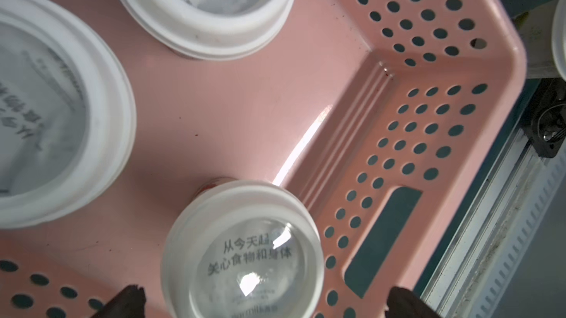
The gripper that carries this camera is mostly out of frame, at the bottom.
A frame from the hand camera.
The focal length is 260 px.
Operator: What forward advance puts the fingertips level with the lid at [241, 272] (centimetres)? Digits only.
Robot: 1.4
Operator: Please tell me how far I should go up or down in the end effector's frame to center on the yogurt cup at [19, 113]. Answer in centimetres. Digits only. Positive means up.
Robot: 6.2
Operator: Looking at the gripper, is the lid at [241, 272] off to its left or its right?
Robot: left
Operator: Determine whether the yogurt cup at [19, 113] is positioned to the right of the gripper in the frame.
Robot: no
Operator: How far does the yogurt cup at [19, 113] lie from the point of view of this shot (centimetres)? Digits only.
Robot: 8.2
